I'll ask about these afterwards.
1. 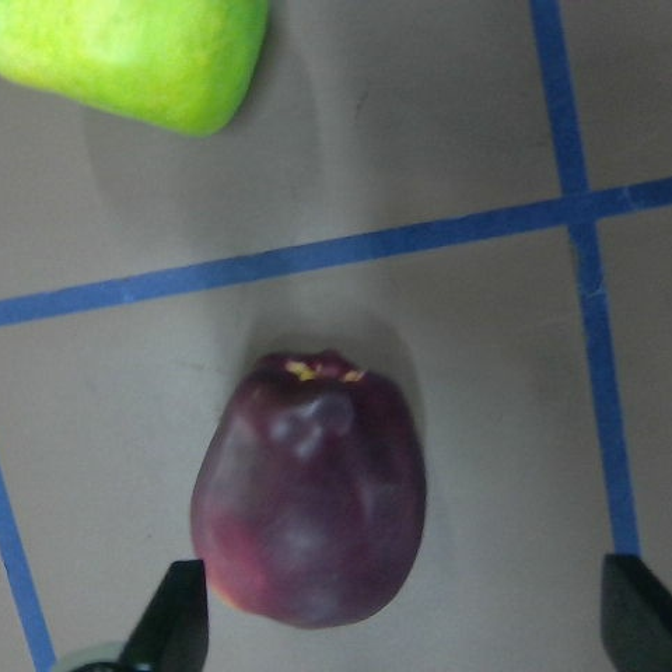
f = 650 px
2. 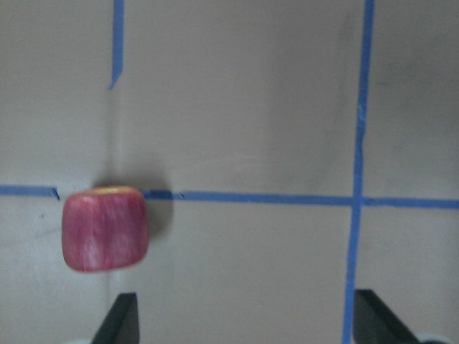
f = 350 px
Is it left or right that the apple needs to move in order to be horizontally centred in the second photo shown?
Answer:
right
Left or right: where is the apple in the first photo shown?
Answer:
left
